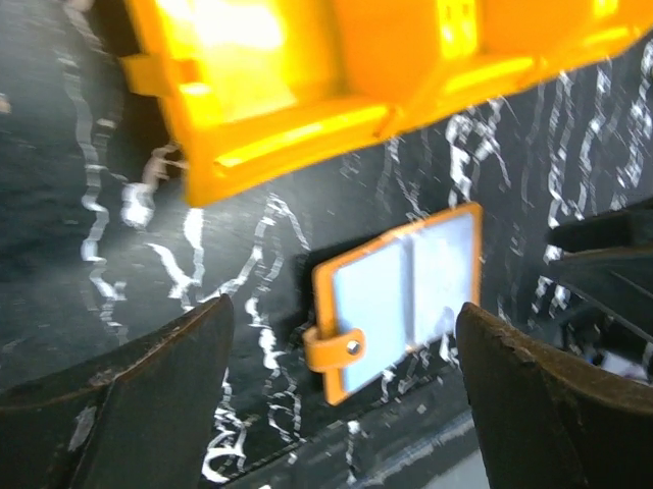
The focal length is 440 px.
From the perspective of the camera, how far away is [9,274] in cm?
19.0

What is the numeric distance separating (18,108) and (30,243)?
55 mm

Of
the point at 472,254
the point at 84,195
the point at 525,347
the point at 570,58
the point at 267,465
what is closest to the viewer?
the point at 525,347

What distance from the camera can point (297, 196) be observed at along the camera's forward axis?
25.5 cm

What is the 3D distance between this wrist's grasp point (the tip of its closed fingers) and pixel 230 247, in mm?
109

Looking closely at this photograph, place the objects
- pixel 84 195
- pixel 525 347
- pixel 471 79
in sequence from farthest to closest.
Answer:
pixel 471 79, pixel 84 195, pixel 525 347

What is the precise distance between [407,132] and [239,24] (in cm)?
12.6

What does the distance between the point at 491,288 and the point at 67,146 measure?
0.335 metres

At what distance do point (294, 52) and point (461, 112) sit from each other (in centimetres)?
13.9

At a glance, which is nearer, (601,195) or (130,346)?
(130,346)

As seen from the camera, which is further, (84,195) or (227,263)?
(227,263)

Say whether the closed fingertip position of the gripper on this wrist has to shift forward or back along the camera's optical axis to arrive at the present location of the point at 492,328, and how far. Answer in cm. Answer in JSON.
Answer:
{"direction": "back", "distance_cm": 4.1}

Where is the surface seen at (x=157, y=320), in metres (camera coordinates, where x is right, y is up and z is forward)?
(-0.086, -0.039, 0.230)

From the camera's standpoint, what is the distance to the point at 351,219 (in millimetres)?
281

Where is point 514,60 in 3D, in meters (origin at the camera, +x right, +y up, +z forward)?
(0.115, 0.113, 0.264)

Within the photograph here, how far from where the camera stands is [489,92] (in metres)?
0.264

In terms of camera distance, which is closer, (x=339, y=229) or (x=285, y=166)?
(x=285, y=166)

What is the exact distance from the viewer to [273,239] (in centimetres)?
25.4

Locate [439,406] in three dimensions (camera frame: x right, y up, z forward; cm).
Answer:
(10.4, -15.0, 39.8)

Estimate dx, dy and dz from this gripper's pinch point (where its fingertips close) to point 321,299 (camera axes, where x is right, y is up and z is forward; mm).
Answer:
(-8, -13, 113)

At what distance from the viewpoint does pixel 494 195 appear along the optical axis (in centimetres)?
35.4

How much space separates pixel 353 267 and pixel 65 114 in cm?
16.6

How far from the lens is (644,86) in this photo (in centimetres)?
44.5

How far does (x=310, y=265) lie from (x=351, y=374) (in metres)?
0.083

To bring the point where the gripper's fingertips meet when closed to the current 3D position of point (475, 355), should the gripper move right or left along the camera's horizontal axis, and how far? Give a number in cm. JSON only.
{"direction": "right", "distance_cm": 3.6}

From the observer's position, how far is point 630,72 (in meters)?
0.421

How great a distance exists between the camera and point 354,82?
0.790 ft
